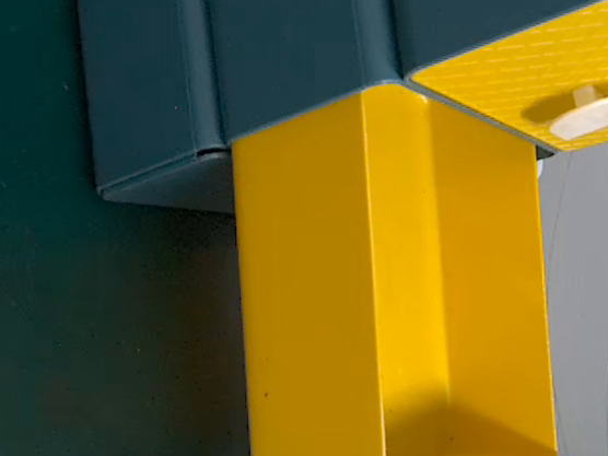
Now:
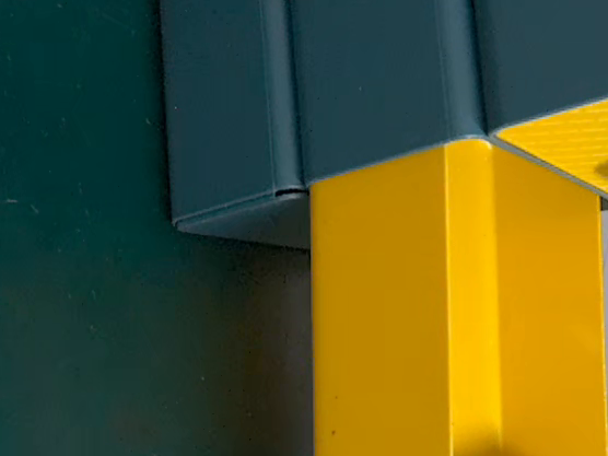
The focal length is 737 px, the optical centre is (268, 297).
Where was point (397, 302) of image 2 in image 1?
[322, 258]
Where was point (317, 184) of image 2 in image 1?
[238, 141]
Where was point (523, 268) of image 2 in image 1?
[463, 222]
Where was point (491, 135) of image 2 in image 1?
[407, 79]
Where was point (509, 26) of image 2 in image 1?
out of view
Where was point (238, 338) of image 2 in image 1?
[175, 308]
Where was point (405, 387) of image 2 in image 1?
[334, 344]
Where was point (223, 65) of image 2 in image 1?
[139, 24]
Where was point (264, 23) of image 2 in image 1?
out of view
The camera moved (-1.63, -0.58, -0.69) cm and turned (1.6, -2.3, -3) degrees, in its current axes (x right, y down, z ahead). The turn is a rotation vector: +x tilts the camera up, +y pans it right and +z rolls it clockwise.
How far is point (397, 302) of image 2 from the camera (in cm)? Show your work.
In image 1: (322, 258)
Lens distortion: small
Corrected for the turn = (322, 258) rotated by (-1.6, 2.3, 3) degrees = (353, 282)
Parallax in x = 353 - 397 = -44 px
Pixels from centre = 353 - 268 = 85 px
Depth = (focal length * move right - pixels from centre * move ahead) / parallax = (737 * (-1.63) - 85 * (-0.69)) / (-44) = (-1201.31 - (-58.65)) / (-44) = -1142.66 / (-44) = 26.0 cm
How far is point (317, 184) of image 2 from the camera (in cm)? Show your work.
In image 1: (238, 141)
Lens distortion: small, but non-square pixels can throw off triangulation
Depth by eye: about 28.2 cm
